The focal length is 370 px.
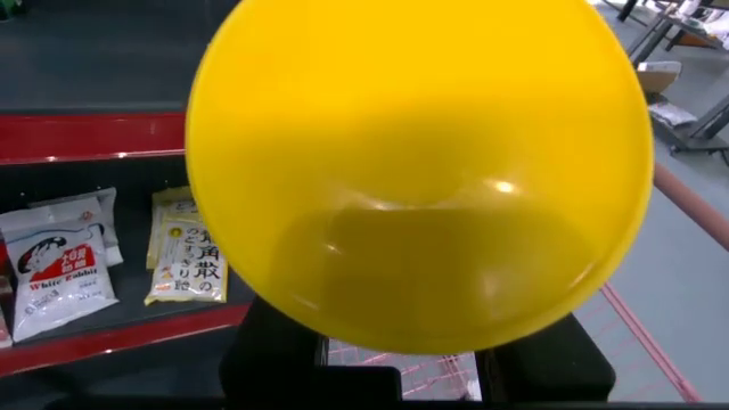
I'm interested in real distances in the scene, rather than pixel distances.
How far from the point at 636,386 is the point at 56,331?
1547 mm

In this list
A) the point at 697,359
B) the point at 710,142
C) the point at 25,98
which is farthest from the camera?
the point at 710,142

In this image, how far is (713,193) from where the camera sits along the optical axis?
1972 mm

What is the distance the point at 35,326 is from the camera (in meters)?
0.567

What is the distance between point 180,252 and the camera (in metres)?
0.658

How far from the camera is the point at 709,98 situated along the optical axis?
2.807 meters

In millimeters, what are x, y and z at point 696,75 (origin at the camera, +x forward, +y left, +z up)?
(3007, -2768, 1114)

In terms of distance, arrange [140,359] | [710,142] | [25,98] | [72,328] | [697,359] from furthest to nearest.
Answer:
[710,142] > [697,359] > [140,359] > [72,328] > [25,98]

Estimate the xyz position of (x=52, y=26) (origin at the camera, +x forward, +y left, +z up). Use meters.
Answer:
(0.394, 0.323, 0.196)

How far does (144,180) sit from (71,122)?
472mm

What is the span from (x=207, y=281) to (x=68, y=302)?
0.202m

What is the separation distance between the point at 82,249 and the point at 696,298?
6.637 ft

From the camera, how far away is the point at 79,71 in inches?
13.71

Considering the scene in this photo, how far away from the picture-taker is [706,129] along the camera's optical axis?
2.135 m

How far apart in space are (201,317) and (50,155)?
391 millimetres

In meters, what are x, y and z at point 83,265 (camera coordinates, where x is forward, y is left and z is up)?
(0.604, 0.443, -0.088)

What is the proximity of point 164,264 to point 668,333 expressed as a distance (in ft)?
5.458

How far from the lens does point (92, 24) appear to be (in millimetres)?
409

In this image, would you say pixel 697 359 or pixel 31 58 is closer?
pixel 31 58

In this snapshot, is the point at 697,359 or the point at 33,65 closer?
the point at 33,65

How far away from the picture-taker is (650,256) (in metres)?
1.574

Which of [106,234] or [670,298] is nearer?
[106,234]

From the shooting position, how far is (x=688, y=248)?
64.85 inches
